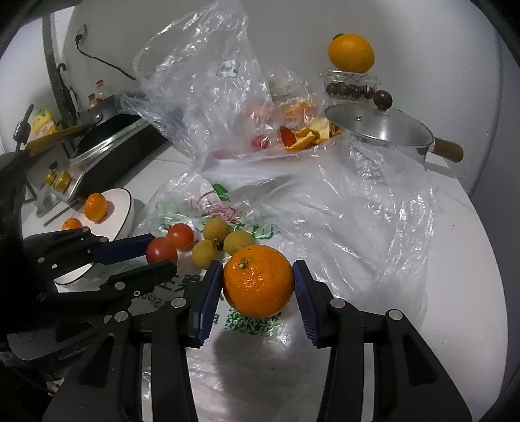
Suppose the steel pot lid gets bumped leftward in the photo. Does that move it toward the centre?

yes

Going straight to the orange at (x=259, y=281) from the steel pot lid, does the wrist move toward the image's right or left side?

left

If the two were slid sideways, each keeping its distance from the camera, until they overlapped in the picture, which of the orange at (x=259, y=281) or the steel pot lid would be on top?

the orange

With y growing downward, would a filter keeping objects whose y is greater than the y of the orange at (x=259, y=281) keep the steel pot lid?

no

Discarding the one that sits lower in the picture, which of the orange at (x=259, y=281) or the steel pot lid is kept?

the steel pot lid

